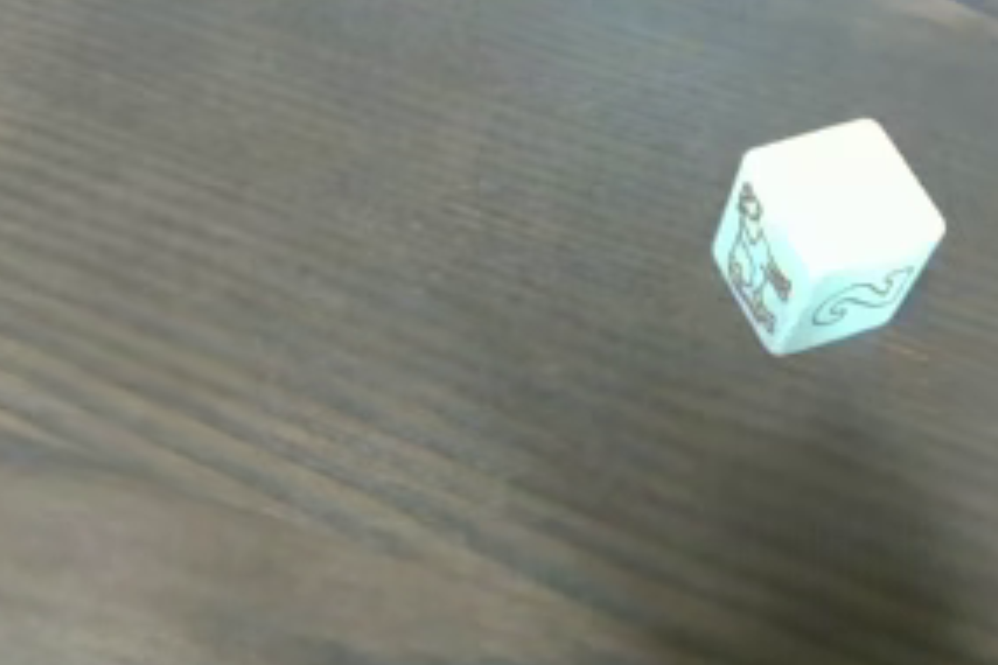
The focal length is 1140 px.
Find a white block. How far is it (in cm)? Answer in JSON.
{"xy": [835, 229], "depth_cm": 20.8}
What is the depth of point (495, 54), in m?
0.26
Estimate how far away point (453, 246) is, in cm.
23.8
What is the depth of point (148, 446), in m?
0.21
